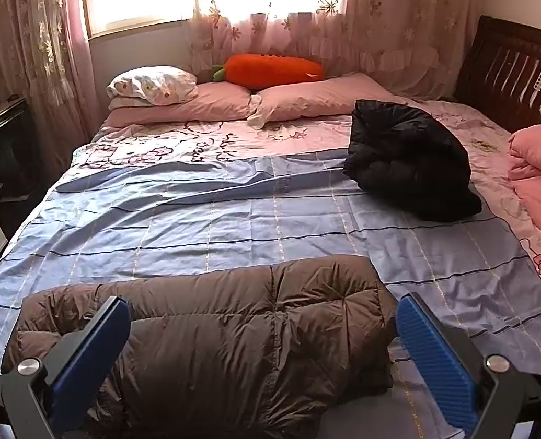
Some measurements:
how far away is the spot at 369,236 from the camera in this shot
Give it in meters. 0.711 meters
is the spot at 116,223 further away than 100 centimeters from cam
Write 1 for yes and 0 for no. 0
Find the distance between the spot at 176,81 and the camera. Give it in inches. 50.8 inches
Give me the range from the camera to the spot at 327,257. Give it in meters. 0.519 meters
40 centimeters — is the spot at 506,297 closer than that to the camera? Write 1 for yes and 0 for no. 0
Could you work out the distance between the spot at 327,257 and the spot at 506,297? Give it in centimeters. 41.2 centimeters
